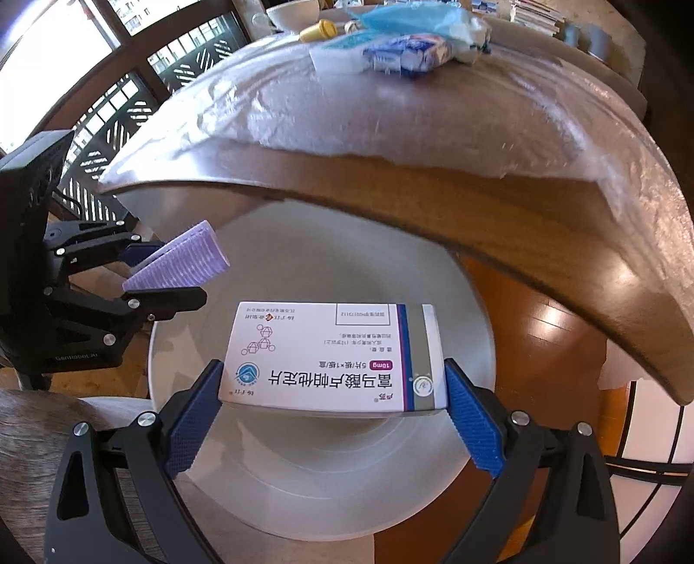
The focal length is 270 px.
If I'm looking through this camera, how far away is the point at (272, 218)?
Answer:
It's 9.0 in away.
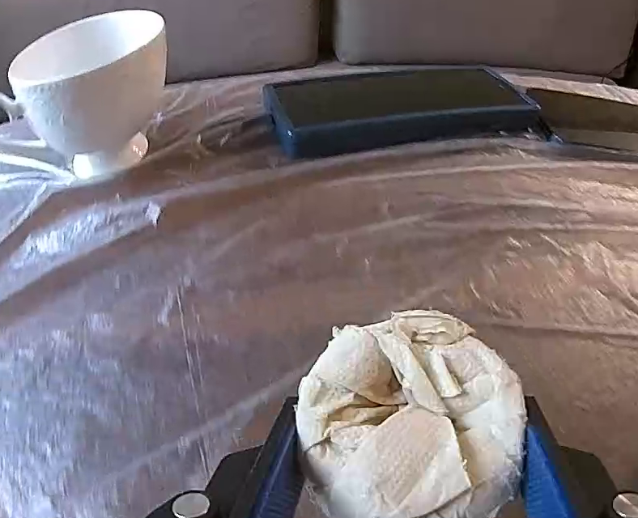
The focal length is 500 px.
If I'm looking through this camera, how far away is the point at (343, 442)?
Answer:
It's 3.7 in away.
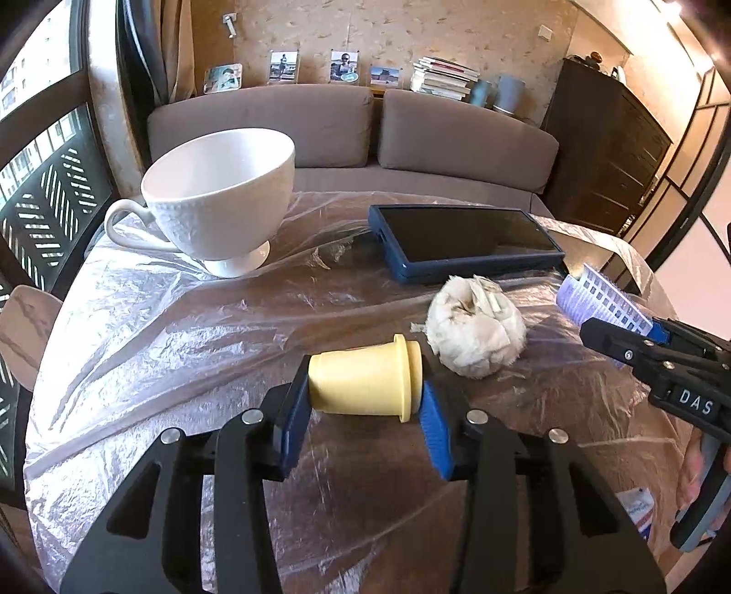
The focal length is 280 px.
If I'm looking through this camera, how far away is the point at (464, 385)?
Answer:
It's 5.1 in away.
